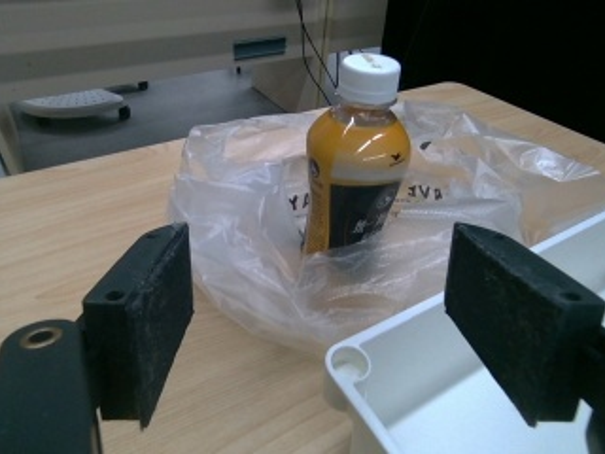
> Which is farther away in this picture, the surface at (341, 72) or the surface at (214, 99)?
The surface at (214, 99)
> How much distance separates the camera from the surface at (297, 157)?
34.8 centimeters
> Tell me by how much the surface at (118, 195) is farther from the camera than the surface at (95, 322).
31.6 centimeters
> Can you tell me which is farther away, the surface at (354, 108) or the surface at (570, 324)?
The surface at (354, 108)
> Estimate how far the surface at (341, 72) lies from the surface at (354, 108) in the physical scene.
1.9 centimeters
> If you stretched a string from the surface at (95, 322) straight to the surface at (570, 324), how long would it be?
7.7 centimeters
